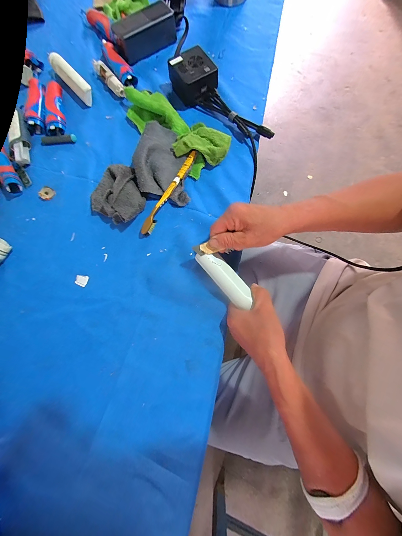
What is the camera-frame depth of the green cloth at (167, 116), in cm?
40.2
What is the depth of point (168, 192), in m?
0.38
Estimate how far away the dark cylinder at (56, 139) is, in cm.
41.9
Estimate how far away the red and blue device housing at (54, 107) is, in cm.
42.7
